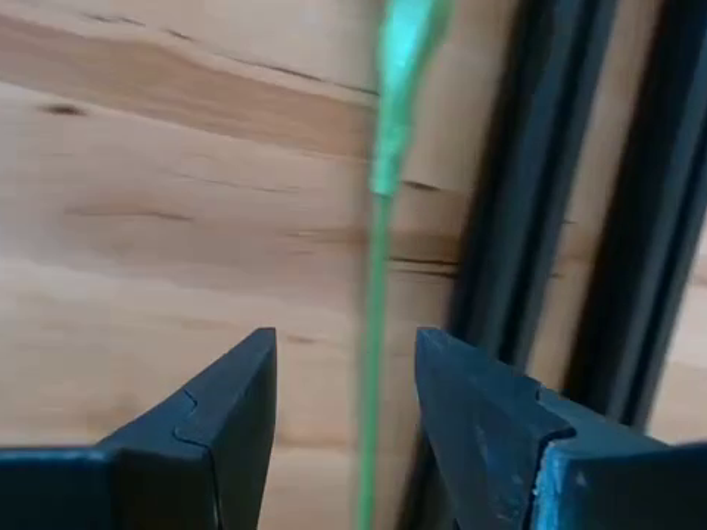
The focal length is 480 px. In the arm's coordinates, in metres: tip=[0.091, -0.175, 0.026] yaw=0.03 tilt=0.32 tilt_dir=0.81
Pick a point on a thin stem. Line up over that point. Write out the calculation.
Thin stem: pixel (377, 280)
Where the gripper would land: (317, 312)
Offset right in the image ≈ 0.019 m
Offset up in the image ≈ 0.009 m
Image right, in the arm's axes = (cos(yaw), sin(yaw)) = (cos(0.03), sin(0.03)) = (1.000, 0.030)
Image up, in the arm's axes = (-sin(yaw), cos(yaw)) = (-0.030, 1.000)
Move = offset right × image right + offset up × image up = 0.019 × (1.000, 0.030) + 0.009 × (-0.030, 1.000) = (0.019, 0.010) m
New position = tip + move = (0.091, -0.175) + (0.019, 0.010) = (0.110, -0.165) m
Distance to move = √(0.019² + 0.010²) = 0.021 m
Lined up before the move (within 0.02 m)? 0.021 ≥ 0.02, so no
